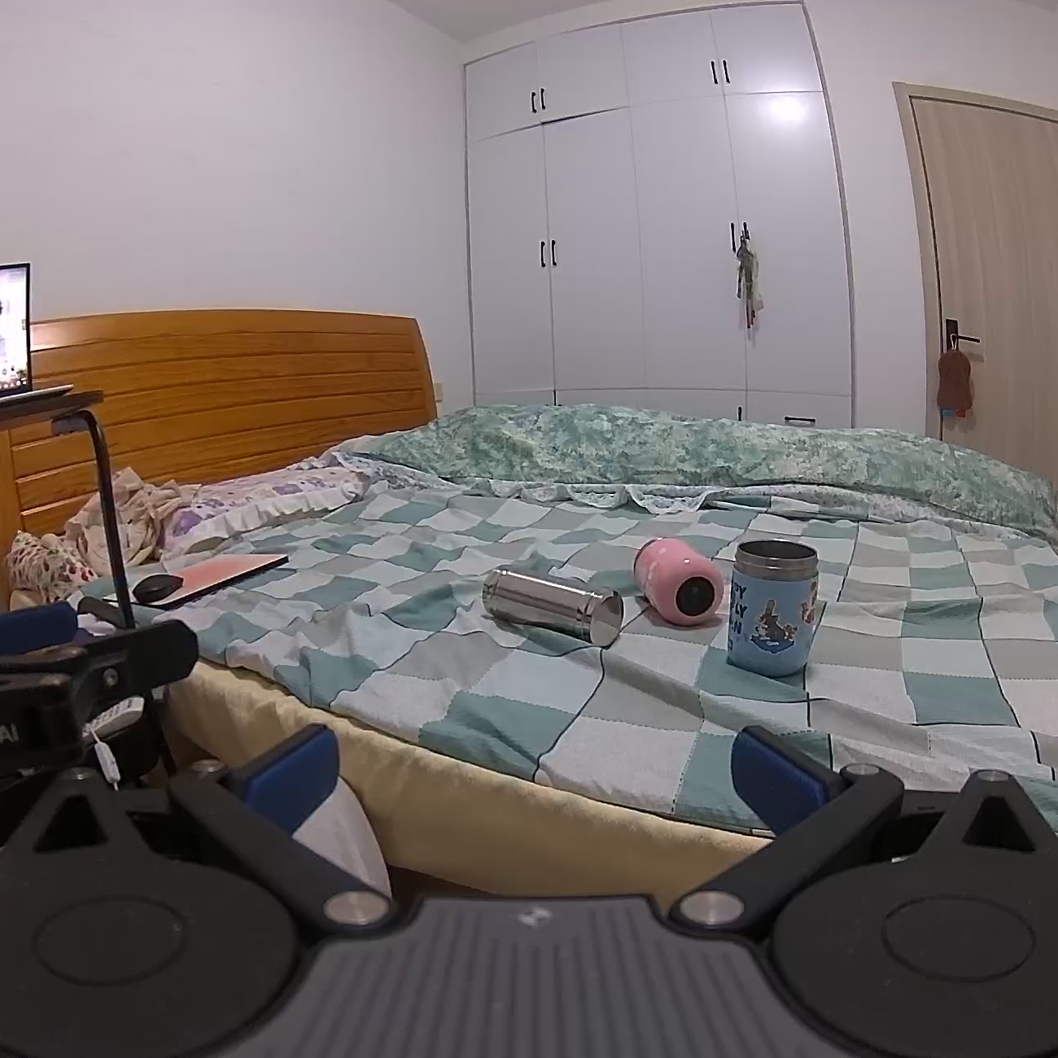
the mouse at [158, 585] is the destination; in depth from the camera, the light blue printed cup at [777, 574] goes farther
Carrying the mouse at [158, 585] to the light blue printed cup at [777, 574] means a horizontal move to the right in the frame.
The horizontal direction the pink cup at [682, 582] must move in the image to reach the mouse at [158, 585] is left.
